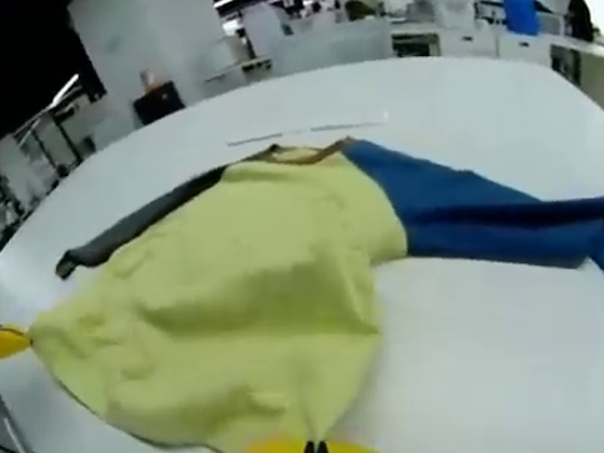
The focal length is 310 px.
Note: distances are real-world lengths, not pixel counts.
- the spot at column 252, row 313 → the spot at column 117, row 382 length: 0.124 m
- range to the spot at column 433, row 122: 0.414 m
- straight-line distance the spot at column 532, row 142 to the spot at column 327, row 367: 0.376 m
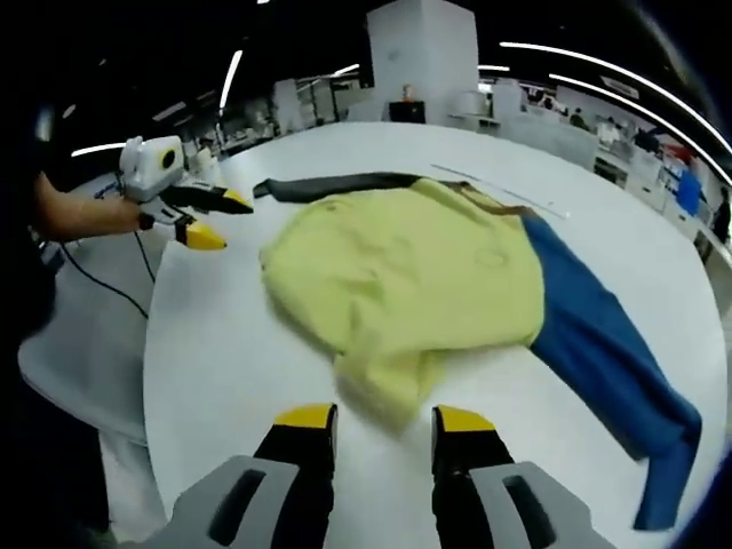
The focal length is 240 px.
- the spot at column 428, row 93 → the spot at column 580, row 327 length: 2.992 m
- range to the spot at column 580, row 327: 0.146 m
- straight-line distance the spot at column 326, row 292 to the spot at column 549, row 158: 0.873 m
